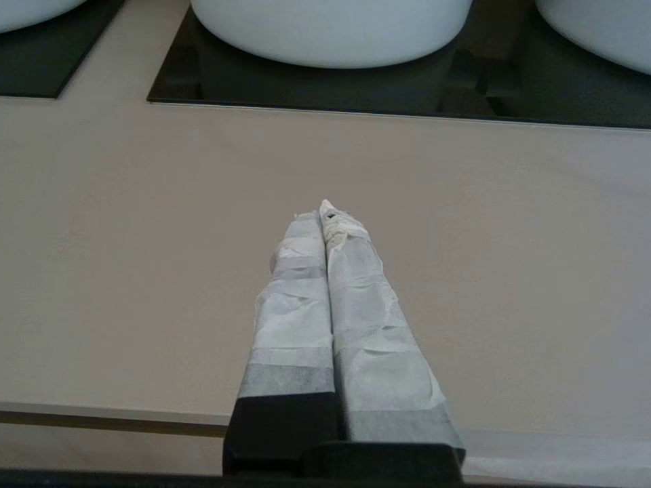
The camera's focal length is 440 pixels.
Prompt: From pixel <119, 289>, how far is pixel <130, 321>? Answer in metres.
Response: ~0.025m

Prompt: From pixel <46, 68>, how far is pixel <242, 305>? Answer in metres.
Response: ~0.322m

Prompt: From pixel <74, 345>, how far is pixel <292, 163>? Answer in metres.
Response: ~0.195m

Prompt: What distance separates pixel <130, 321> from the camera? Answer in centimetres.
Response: About 24.4cm.

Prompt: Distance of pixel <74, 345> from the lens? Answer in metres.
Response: Maybe 0.232m.

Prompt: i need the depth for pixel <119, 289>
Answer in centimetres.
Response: About 25.6cm.

